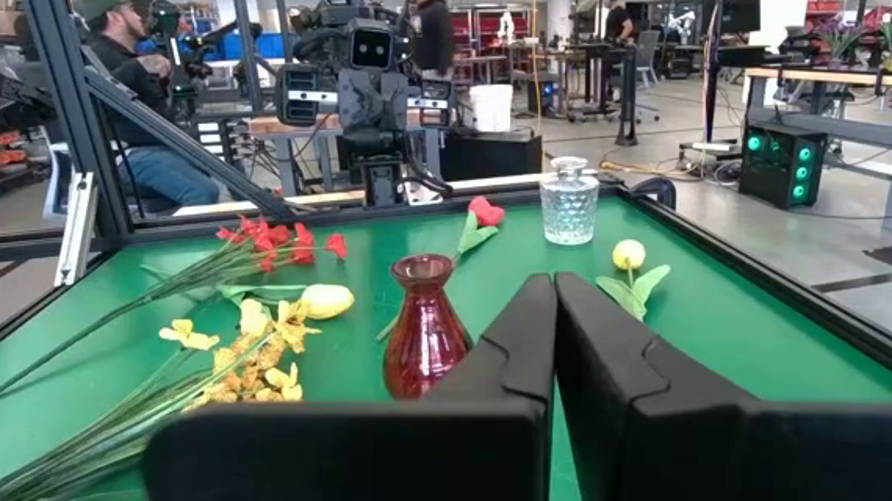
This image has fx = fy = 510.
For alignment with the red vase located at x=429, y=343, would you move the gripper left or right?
left
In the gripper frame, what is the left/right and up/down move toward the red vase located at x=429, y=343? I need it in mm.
left 54 millimetres, down 144 millimetres
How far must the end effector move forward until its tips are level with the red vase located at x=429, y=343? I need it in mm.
approx. 191 millimetres
